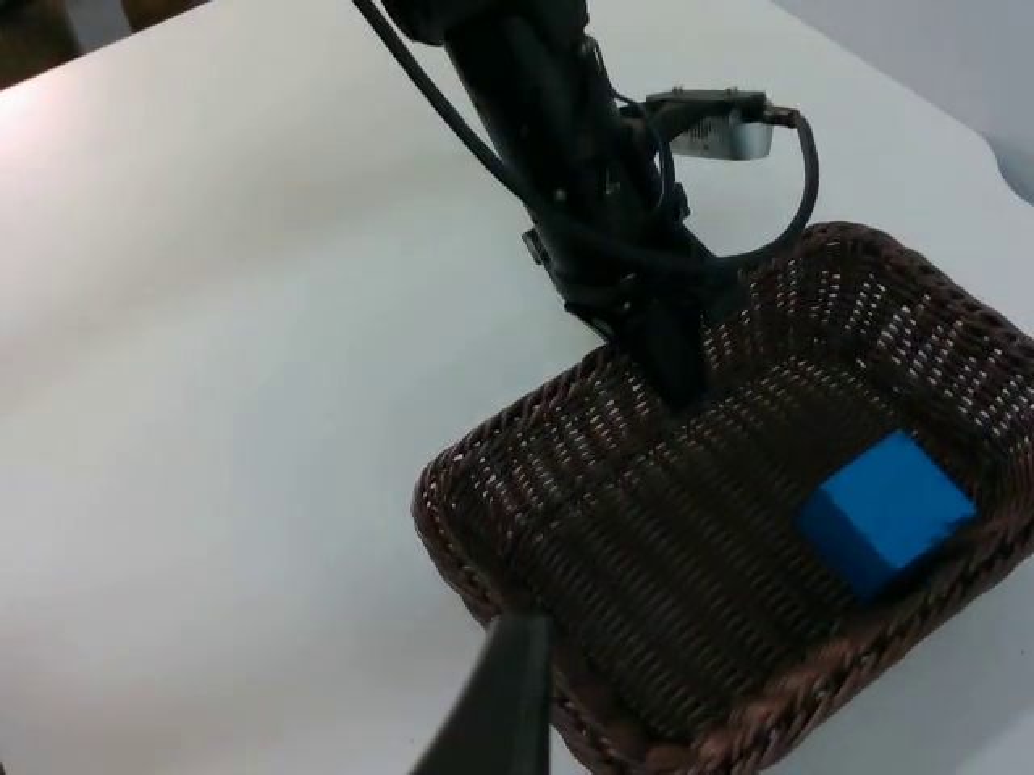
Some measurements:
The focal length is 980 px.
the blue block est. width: 7 centimetres
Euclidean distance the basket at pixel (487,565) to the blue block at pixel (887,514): 18 centimetres
